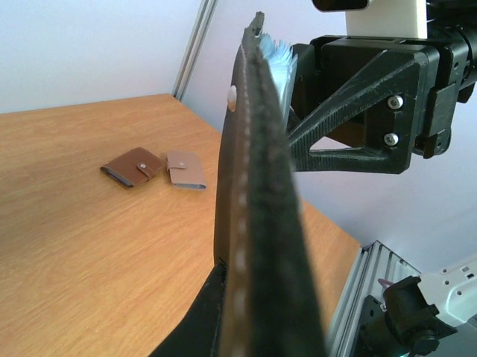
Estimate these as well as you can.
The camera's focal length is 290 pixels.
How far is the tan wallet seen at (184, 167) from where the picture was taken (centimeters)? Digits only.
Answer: 62.8
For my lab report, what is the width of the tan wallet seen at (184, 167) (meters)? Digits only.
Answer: 0.077
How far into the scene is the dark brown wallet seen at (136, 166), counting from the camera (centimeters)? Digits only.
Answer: 56.9
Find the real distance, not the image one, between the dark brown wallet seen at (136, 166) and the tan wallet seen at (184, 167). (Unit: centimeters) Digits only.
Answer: 10.2
